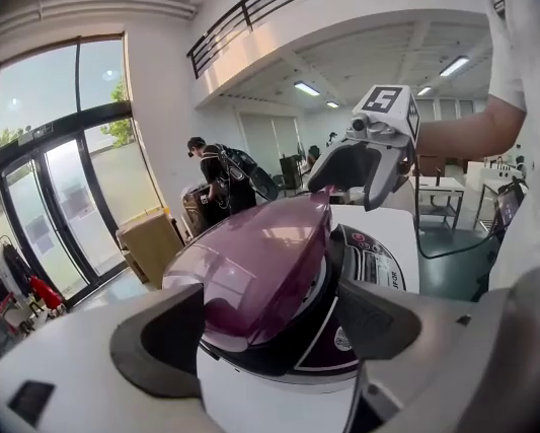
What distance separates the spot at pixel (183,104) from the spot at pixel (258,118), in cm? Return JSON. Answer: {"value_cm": 234.9}
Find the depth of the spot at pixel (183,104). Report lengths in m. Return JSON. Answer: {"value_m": 2.345}
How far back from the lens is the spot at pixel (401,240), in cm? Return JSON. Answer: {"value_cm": 43.0}
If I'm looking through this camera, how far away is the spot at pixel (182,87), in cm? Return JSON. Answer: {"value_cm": 222.8}
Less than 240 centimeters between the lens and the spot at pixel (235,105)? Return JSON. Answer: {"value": false}
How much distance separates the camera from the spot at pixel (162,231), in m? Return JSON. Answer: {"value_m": 1.531}
